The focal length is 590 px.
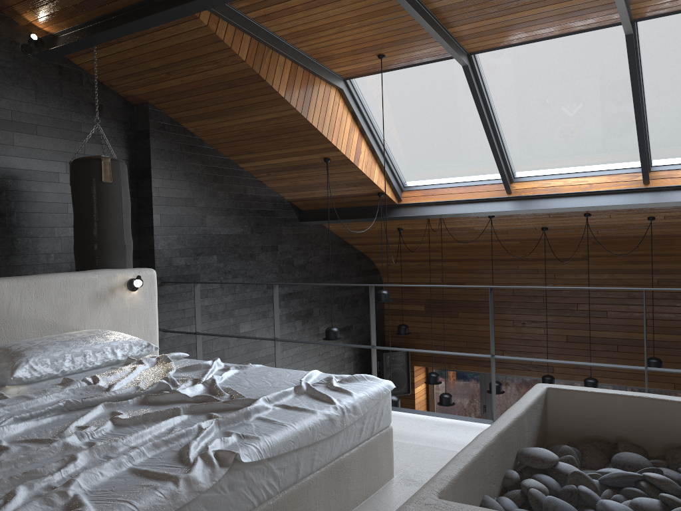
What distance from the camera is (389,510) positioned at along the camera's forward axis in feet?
7.48

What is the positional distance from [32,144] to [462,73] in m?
3.82

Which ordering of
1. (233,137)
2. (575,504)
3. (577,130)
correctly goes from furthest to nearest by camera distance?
(233,137) > (577,130) > (575,504)

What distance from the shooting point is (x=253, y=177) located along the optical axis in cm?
688

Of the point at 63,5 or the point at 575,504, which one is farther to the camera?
the point at 63,5

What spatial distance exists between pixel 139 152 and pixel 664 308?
21.4 feet

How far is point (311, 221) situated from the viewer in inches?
298

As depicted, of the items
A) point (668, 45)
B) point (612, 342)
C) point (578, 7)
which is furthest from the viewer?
point (612, 342)

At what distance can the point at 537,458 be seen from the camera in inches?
83.0

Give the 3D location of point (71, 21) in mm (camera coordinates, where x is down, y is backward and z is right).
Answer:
(-1810, -4589, -2093)

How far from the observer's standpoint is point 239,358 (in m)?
6.64

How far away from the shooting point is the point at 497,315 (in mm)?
8625

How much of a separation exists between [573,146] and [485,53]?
4.37ft

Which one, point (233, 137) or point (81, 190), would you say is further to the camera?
point (233, 137)

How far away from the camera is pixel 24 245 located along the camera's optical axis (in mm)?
4749

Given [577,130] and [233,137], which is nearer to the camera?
[577,130]

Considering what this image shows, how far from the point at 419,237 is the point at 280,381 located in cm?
553

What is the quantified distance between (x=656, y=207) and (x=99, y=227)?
4.94m

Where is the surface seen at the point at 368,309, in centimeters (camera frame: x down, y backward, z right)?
(85, -915, 43)

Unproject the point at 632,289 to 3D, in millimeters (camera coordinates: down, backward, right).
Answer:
(208, -3530, 1745)

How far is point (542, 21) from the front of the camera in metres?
4.61

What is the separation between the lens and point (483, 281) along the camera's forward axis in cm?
868

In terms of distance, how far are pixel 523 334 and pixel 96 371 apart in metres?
6.69
